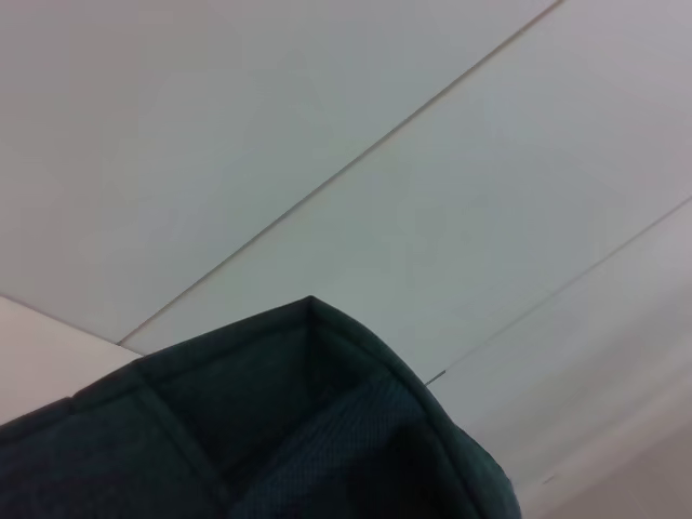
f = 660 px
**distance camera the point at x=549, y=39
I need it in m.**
0.446 m

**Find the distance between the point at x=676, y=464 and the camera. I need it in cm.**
155.2 cm

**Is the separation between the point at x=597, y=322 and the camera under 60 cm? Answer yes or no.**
No

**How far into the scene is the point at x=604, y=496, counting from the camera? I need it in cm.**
158.3 cm

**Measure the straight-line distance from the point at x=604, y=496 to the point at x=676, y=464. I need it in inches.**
7.1 in

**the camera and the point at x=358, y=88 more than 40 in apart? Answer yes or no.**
No

